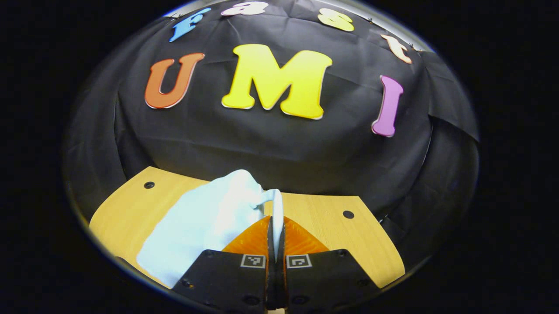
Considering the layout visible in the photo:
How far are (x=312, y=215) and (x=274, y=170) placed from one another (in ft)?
0.79

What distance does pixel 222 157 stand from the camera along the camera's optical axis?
0.48 meters

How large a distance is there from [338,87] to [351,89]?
5.2 centimetres

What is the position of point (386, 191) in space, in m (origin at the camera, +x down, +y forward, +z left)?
(0.190, 0.535, -0.550)

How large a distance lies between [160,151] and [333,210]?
80.8cm

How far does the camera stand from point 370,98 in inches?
15.50

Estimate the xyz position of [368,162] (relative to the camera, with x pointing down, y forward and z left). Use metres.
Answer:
(0.021, 0.503, -0.379)

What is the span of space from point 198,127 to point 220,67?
0.26 meters

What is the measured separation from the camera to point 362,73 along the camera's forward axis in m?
0.36

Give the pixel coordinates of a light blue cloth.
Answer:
(205,222)

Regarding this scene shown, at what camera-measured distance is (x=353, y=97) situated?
399mm

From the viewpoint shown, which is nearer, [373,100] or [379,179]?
[373,100]

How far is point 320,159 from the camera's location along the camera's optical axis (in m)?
0.49

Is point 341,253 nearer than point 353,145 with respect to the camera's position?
Yes

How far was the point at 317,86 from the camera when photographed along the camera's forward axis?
15.15 inches

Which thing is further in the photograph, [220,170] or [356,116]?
[220,170]

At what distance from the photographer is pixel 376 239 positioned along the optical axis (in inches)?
13.23

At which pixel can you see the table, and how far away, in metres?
(332,226), 0.411 metres

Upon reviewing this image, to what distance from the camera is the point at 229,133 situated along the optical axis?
447 mm
